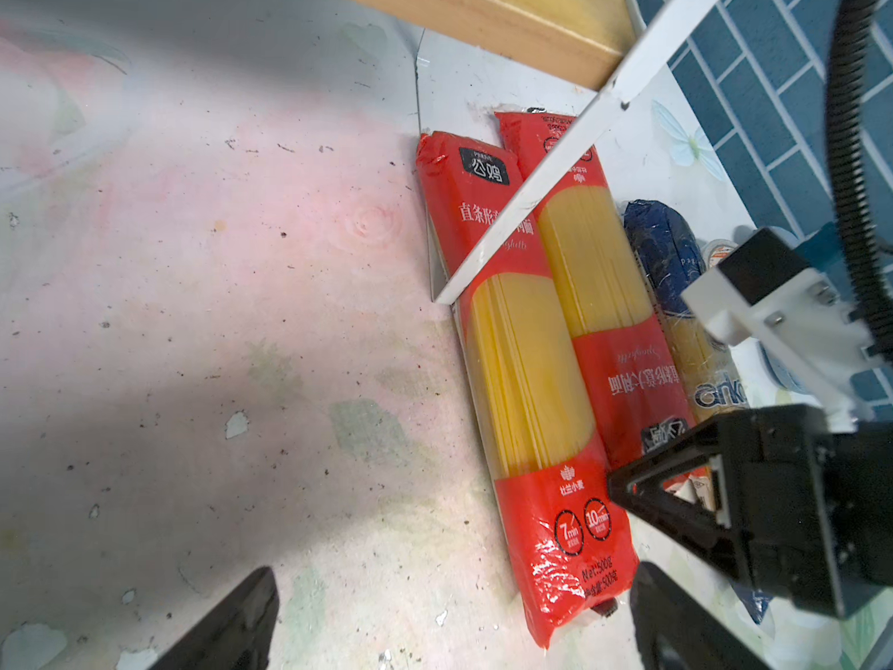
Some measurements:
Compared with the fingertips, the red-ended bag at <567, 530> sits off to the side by 6 cm right.
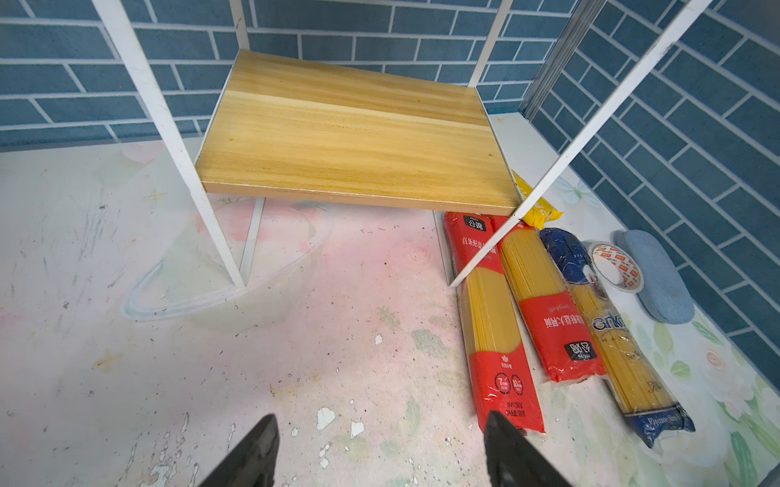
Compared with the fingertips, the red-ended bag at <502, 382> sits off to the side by 13 cm right.
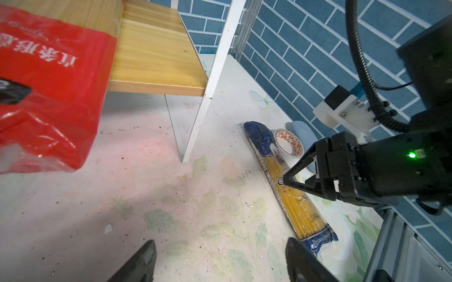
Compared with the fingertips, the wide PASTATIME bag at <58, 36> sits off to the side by 11 cm left.
